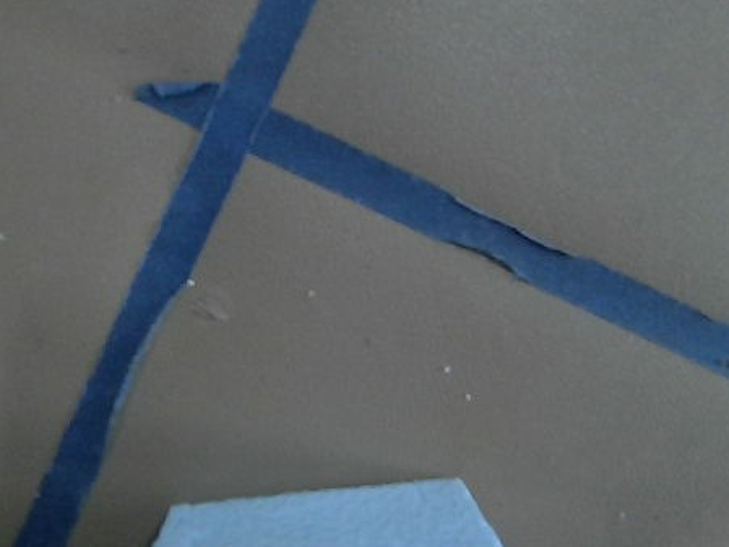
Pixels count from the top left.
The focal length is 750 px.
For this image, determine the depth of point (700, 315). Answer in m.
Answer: 0.16 meters
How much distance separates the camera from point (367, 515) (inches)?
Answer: 5 inches
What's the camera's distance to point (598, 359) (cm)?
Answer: 16 centimeters
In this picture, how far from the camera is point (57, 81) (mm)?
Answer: 143 millimeters
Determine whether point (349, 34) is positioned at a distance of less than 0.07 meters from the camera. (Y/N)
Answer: N
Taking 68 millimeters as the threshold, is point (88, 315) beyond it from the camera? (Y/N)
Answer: Y
